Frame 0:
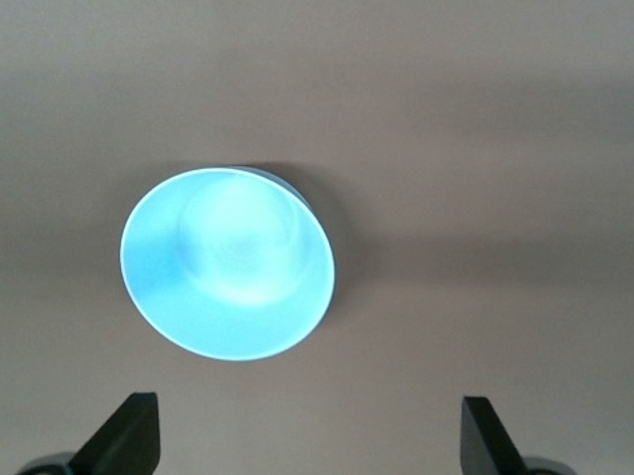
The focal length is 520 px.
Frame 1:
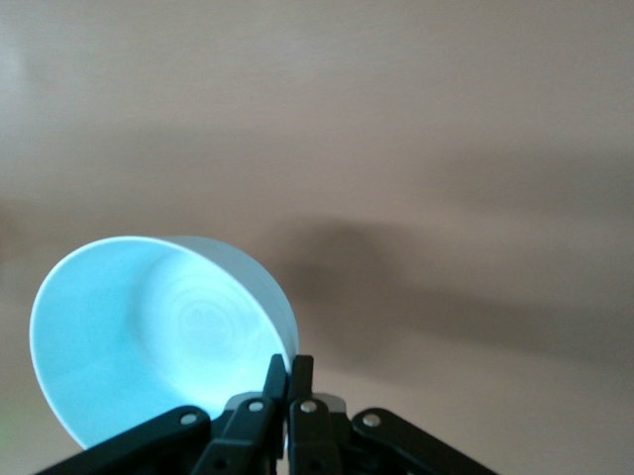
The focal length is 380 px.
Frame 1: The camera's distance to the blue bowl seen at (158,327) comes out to 19 cm.
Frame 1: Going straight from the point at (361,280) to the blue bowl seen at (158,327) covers 13 cm.
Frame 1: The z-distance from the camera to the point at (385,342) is 27 cm.
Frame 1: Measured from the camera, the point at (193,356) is 20 cm away.
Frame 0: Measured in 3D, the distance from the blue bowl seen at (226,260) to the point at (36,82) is 15 cm.
